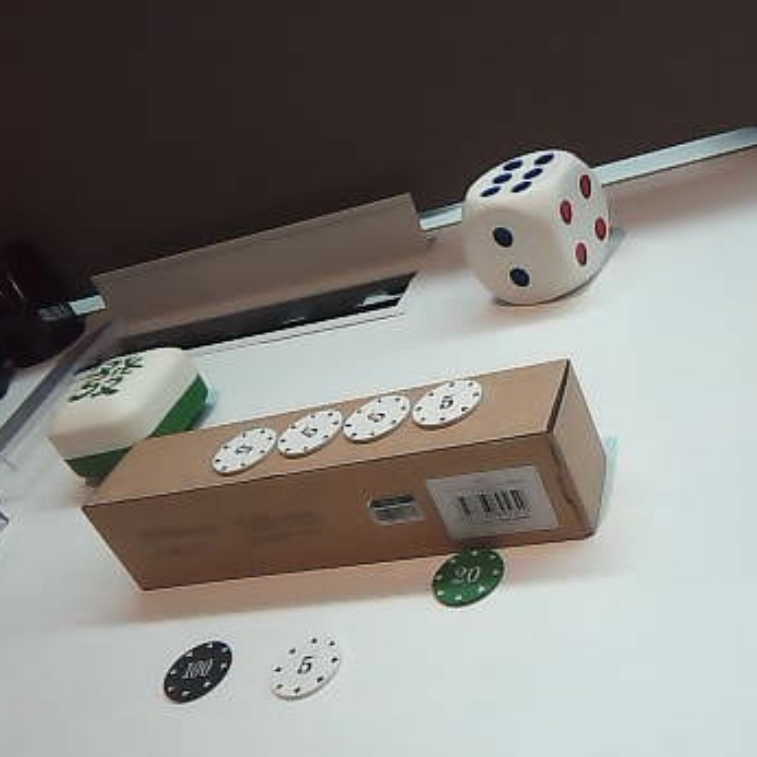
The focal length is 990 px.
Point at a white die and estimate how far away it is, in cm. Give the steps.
Location: (537, 222)
Edge pixels: (465, 241), (607, 213)
Apparent span = √((607 - 465)² + (241 - 213)²) = 145 px
Actual span ≈ 10.5 cm
Depth = focal length × actual span / apparent span = 990 × 10.5 / 145 = 71.7 cm
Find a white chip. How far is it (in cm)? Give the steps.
Location: (250, 445)
Edge pixels: (213, 466), (273, 436)
Apparent span = √((273 - 213)² + (466 - 436)²) = 67 px
Actual span ≈ 3.7 cm
Depth = focal length × actual span / apparent span = 990 × 3.7 / 67 = 54.7 cm
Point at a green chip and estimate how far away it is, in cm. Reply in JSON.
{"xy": [473, 572], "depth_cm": 50.7}
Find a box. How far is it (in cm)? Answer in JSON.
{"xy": [508, 473], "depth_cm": 48.3}
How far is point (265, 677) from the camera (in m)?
0.51
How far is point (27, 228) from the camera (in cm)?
101.4
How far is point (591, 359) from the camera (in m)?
0.63
